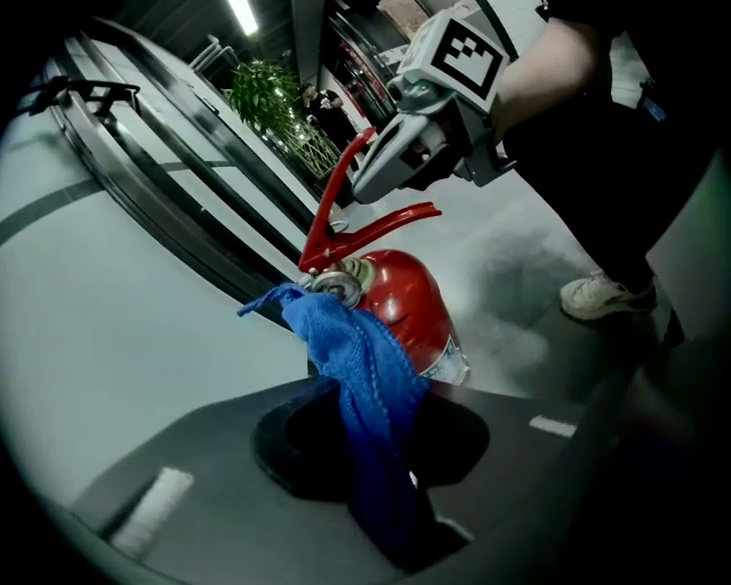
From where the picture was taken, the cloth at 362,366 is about 8.1 centimetres away.
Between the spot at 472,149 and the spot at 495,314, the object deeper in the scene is the spot at 495,314.
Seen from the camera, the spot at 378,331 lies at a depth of 9.3 centimetres.
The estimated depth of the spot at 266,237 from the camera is 47.1 centimetres.
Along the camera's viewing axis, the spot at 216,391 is 19.0 centimetres out.
